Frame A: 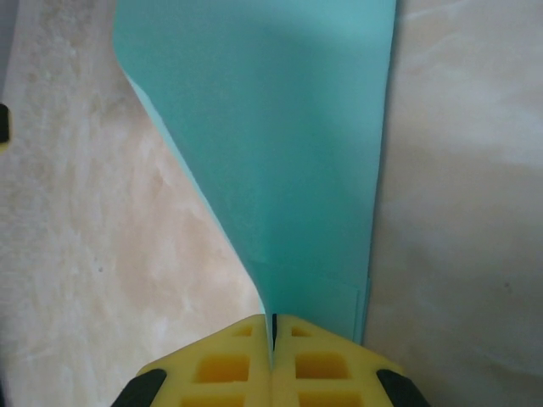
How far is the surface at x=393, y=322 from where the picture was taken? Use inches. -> 3.1 in, roughly.
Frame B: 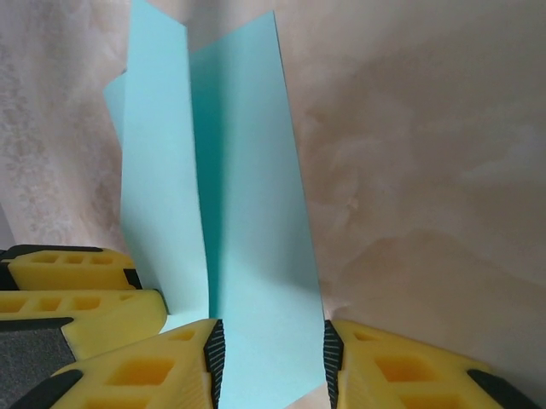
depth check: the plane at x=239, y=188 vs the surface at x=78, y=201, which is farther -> It's the surface at x=78, y=201.
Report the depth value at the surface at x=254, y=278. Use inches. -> 4.4 in, roughly.
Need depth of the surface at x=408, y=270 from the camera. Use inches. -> The depth is 2.8 in.
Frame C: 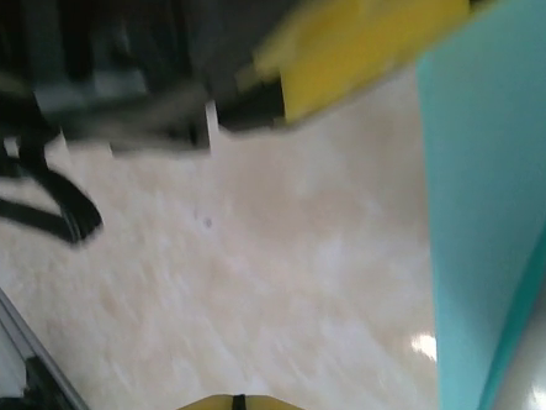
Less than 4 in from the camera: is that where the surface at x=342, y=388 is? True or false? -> false
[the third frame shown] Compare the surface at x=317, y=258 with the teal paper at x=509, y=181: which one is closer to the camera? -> The closer one is the teal paper at x=509, y=181.
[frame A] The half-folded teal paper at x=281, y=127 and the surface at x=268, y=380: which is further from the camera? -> The half-folded teal paper at x=281, y=127.
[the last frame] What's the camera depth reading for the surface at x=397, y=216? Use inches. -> The depth is 5.5 in.
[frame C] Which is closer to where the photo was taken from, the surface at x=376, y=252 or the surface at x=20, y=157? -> The surface at x=20, y=157, it seems.
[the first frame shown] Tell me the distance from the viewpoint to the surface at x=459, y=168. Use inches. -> That's 2.8 in.
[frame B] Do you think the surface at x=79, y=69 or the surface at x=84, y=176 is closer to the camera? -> Going with the surface at x=79, y=69.
